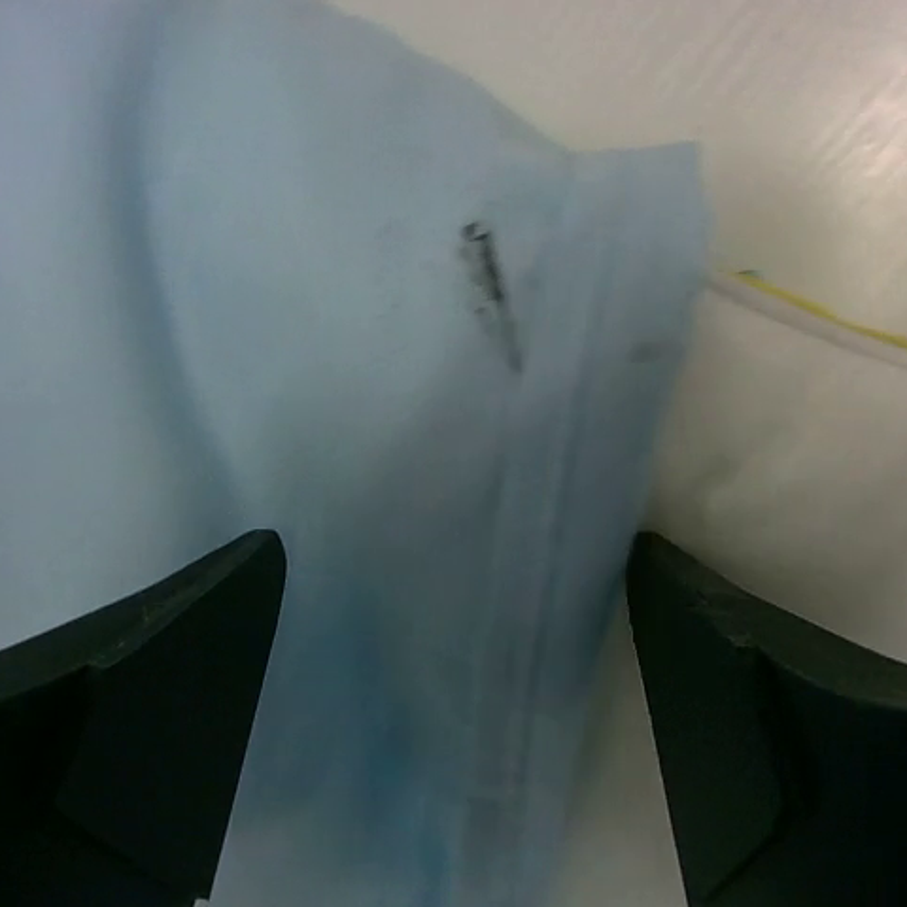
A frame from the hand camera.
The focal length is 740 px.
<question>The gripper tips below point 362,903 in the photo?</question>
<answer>No.</answer>
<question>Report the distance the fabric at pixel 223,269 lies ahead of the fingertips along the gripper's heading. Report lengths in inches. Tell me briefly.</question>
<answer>2.1 inches along the approach axis.</answer>
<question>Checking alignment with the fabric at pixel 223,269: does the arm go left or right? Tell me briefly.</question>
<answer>Confirmed: left.</answer>
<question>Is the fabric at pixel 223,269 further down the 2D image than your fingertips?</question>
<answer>No.</answer>
